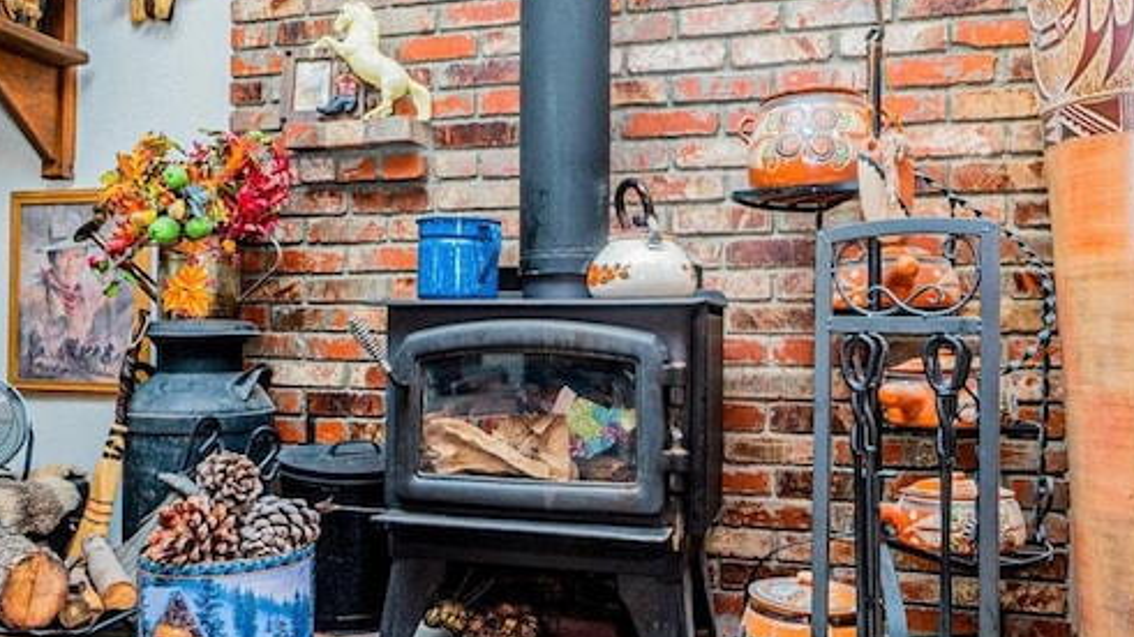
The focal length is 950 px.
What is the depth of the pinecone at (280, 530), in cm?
154.5
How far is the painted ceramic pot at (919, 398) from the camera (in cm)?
166.4
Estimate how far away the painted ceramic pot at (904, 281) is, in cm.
161.8
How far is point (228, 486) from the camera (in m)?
1.60
